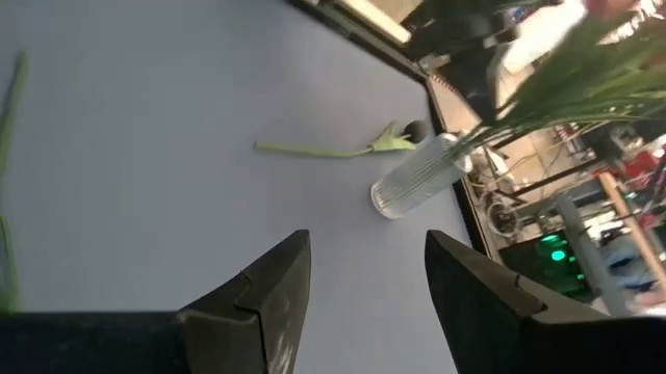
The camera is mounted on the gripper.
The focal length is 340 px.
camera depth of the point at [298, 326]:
8.7 cm.
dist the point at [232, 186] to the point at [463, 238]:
38.8 cm.
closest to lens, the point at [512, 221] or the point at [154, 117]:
The point at [154, 117].
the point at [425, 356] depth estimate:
36.5 cm.
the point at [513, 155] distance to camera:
311.2 cm.
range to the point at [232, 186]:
29.5 cm.
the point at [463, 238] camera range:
53.5 cm.
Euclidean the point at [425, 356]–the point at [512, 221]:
277.2 cm.
